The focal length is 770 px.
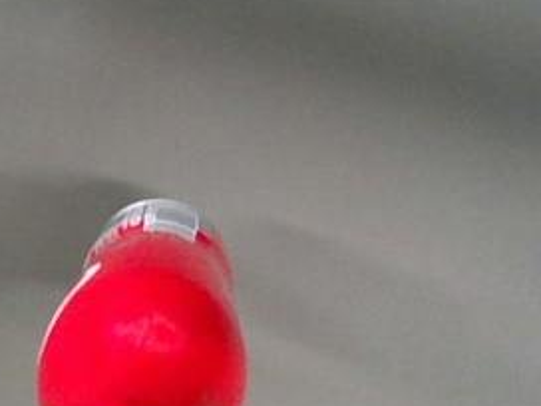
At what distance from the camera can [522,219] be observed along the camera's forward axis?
1.200 feet

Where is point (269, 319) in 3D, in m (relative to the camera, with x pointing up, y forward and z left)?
(-0.055, 0.363, 0.001)

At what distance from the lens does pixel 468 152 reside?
14.01 inches

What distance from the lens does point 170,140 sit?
33.9cm

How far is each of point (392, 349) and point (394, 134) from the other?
10.2 cm

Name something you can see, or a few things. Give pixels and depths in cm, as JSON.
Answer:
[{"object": "bottle", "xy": [138, 351], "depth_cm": 15.7}]

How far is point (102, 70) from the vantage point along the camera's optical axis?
1.081 feet

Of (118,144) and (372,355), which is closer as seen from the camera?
(118,144)

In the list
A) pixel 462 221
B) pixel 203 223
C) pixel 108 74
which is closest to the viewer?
pixel 203 223

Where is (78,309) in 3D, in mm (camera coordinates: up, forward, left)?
(-24, 172, 44)

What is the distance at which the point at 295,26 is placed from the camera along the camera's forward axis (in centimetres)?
33.5

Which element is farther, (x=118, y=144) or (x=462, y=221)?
(x=462, y=221)

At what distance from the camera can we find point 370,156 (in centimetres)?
35.1

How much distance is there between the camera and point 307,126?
0.345 m

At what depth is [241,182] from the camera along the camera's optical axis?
13.66 inches

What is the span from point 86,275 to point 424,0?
0.700 ft

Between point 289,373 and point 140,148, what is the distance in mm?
129
